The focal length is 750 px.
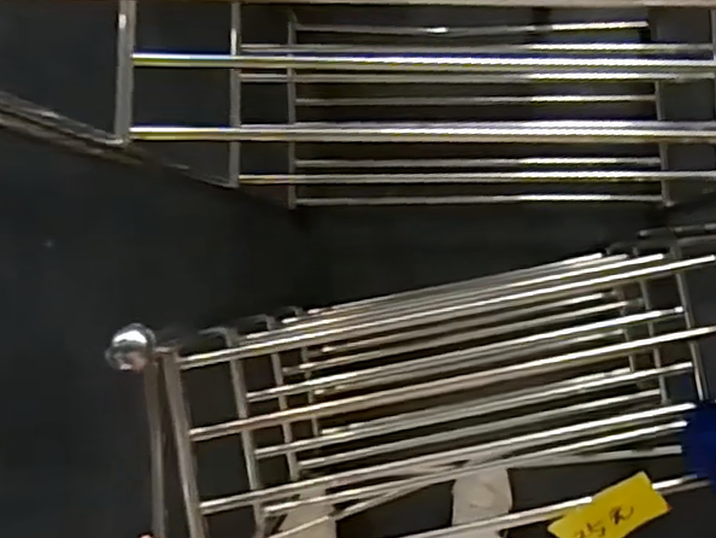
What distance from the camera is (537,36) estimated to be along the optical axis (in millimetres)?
1191

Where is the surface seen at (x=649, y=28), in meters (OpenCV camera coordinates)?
(0.472, -0.388, 1.104)

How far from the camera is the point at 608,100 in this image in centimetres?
111.6

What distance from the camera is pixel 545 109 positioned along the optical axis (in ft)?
3.731

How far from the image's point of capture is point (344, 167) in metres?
1.175

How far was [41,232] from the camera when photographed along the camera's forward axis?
1.227m

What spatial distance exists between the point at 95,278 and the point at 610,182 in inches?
31.55

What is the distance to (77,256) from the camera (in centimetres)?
121.4

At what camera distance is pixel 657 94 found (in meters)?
1.086

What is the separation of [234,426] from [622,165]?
0.713 m

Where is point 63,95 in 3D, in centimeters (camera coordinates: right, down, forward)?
(-45.7, -28.8, 127.9)

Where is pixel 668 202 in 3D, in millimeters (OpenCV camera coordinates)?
(479, -104, 1068)

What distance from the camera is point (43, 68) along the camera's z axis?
4.136ft

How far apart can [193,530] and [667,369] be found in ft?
1.873

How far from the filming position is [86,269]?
47.81 inches
